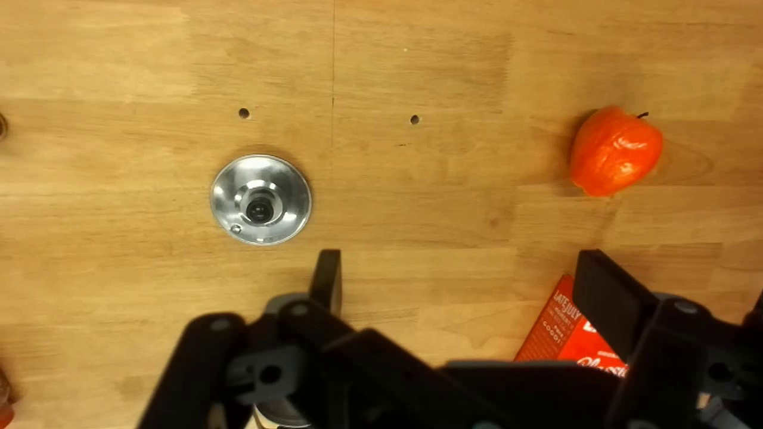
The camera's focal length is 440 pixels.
the orange-red fruit seen at <618, 142> depth from viewpoint	40.0 centimeters.
width of the orange-red fruit seen at <618, 142>	7.3 centimeters.
